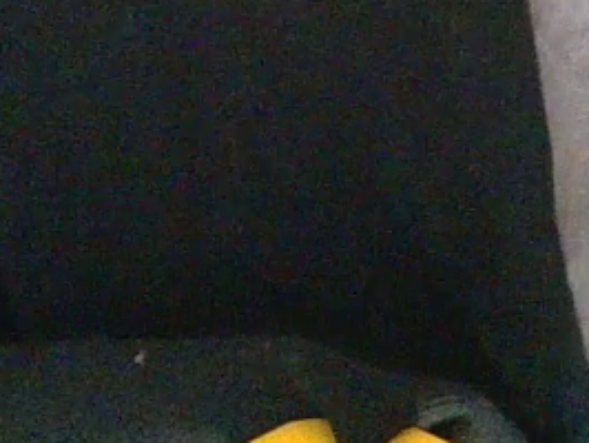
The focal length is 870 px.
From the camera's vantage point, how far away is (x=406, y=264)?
7.48 inches

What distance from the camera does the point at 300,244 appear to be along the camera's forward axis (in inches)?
7.72

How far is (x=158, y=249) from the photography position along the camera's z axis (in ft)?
0.67

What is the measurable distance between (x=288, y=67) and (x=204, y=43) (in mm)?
20

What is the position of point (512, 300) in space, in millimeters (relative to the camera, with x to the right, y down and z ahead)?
(47, 17, 185)

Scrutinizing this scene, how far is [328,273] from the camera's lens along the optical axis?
0.642ft

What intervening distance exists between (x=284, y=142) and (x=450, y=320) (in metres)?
0.05

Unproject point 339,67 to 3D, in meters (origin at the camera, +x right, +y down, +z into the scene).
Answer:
(0.010, -0.033, 0.185)

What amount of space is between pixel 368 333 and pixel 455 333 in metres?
0.02

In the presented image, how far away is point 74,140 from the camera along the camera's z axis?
0.20 metres

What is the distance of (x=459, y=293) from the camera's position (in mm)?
188

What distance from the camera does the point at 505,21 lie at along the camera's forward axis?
17.5 cm

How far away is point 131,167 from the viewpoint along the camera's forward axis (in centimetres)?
20.1

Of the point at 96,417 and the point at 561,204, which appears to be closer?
the point at 96,417

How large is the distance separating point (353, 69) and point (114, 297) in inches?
3.12

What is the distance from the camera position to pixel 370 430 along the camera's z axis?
0.284ft

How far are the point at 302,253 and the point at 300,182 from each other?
0.64 inches

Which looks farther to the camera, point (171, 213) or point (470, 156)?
point (171, 213)

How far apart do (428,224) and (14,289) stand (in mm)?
102

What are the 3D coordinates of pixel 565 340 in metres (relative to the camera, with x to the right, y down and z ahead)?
(0.059, 0.025, 0.186)
